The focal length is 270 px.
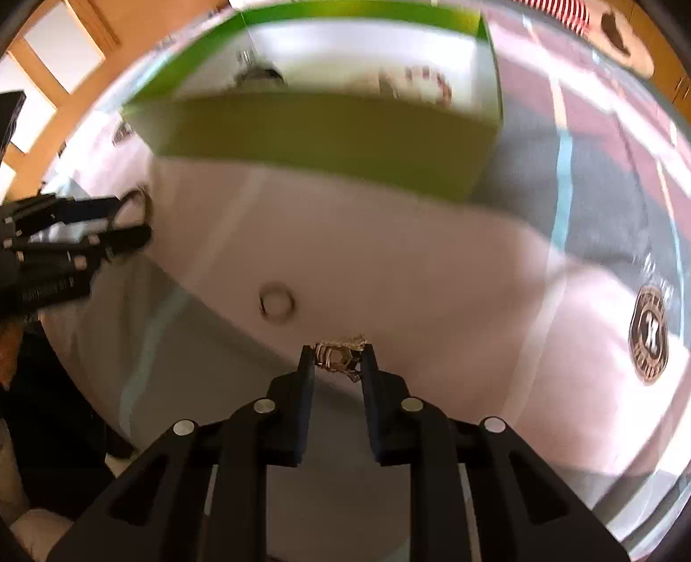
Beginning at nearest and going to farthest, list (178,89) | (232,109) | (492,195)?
(232,109) → (492,195) → (178,89)

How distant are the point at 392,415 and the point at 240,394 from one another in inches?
3.91

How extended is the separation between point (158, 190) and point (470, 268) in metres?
0.253

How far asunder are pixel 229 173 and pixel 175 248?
2.74 inches

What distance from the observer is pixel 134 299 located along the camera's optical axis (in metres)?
0.163

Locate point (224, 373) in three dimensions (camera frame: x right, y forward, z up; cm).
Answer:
(-7.0, 14.2, -5.4)

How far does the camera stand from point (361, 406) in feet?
0.428

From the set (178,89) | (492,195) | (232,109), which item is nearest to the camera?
(232,109)

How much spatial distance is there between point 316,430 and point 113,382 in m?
0.168

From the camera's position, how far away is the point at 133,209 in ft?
0.627

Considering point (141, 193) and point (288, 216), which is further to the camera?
point (141, 193)

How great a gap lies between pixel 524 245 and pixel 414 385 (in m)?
0.109

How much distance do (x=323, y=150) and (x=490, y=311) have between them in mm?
132

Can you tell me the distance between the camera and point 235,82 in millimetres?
228

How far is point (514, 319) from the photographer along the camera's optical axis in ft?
0.437

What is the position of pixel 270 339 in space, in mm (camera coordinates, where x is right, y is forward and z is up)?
(-42, 146, -32)

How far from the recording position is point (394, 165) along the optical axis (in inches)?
5.59

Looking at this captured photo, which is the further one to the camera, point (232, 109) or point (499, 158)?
point (499, 158)

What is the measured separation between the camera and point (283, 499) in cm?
11.7

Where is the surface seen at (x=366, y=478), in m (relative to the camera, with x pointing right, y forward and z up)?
(0.012, 0.118, -0.105)

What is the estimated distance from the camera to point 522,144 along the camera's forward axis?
0.166m

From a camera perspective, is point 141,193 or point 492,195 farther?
point 141,193

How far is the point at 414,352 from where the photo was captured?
13.6 cm
